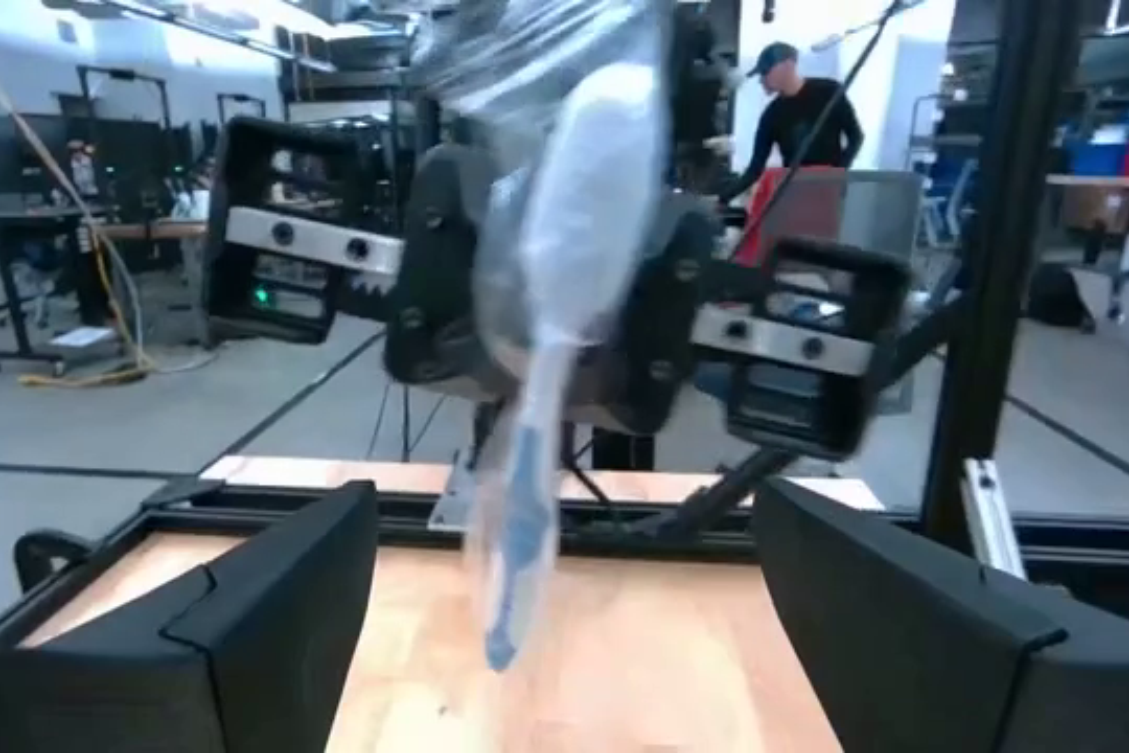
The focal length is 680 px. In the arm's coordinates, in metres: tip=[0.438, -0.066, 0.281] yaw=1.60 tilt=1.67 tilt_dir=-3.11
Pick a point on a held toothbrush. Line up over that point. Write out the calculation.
Held toothbrush: pixel (546, 293)
Spot straight below the gripper: below the picture
Gap right in the picture: about -0.002 m
Gap up in the picture: about 0.007 m
Picture right, in the arm's axes = (cos(yaw), sin(yaw)) = (cos(1.60), sin(1.60)) = (-0.029, 1.000)
Picture up, in the arm's axes = (-sin(yaw), cos(yaw)) = (-1.000, -0.029)
Move = gap right * picture right + gap up * picture up = -0.002 * (-0.029, 1.000) + 0.007 * (-1.000, -0.029) = (-0.007, -0.002) m
Target = tip + move = (0.438, -0.066) + (-0.007, -0.002) = (0.431, -0.068) m
Distance to move = sqrt((-0.007)^2 + (-0.002)^2) = 0.007 m
Lined up to begin with (within 0.02 m)? 0.007 < 0.02, so yes
